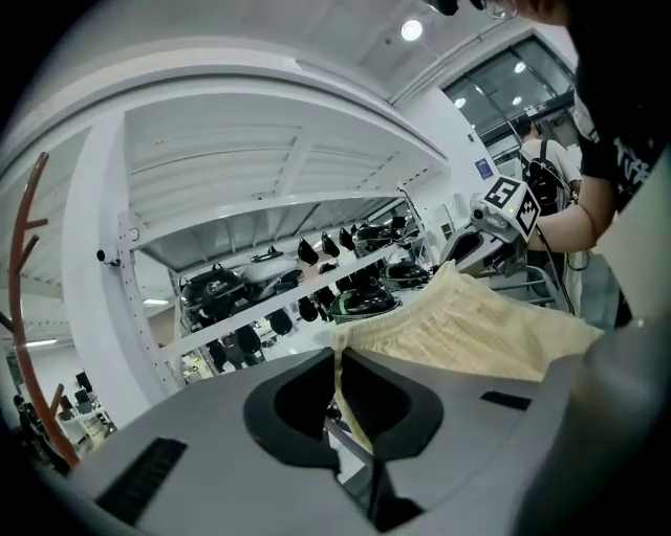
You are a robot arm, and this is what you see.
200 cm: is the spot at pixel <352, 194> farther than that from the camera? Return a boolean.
False

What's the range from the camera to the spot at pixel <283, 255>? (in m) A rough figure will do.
Around 0.81 m

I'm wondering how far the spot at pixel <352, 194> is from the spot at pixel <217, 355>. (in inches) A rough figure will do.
Around 56 in

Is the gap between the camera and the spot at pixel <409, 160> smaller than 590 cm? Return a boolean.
True

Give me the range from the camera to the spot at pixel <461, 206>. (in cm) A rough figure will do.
Around 313 cm

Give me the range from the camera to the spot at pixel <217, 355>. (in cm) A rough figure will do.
Around 86 cm

